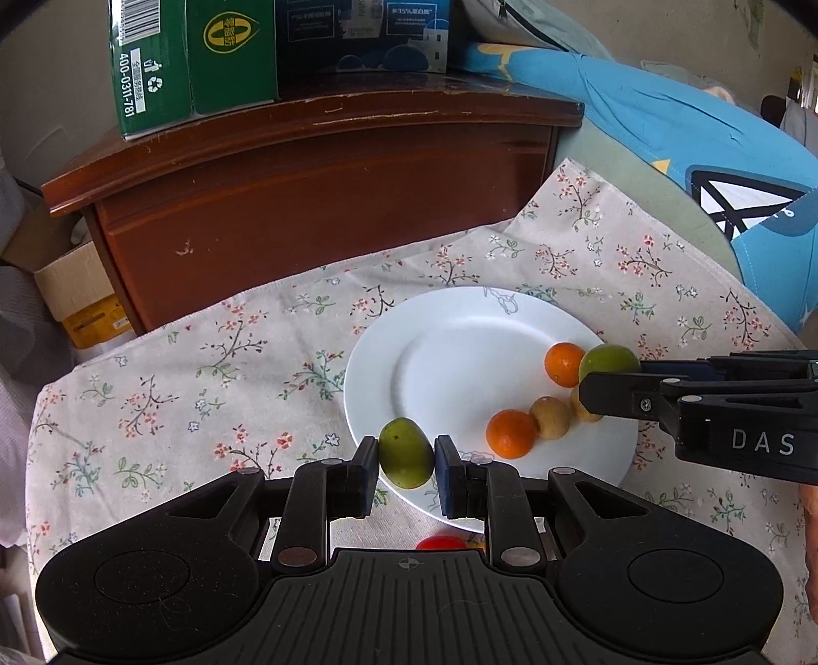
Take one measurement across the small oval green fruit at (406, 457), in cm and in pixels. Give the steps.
Physical size ≈ 2.8 cm
Endpoints: (389, 422), (421, 486)
Apparent size = sqrt((421 - 389)^2 + (486 - 422)^2) = 72 px
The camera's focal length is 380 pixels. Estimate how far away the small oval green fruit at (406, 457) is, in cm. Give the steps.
Distance from the camera = focal length * physical size / apparent size = 380 * 2.8 / 72 = 14.8 cm
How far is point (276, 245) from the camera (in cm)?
29.7
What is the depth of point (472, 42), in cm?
43.0
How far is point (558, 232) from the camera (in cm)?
38.6
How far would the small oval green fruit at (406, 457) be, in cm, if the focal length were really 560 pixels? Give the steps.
Distance from the camera = focal length * physical size / apparent size = 560 * 2.8 / 72 = 21.8 cm
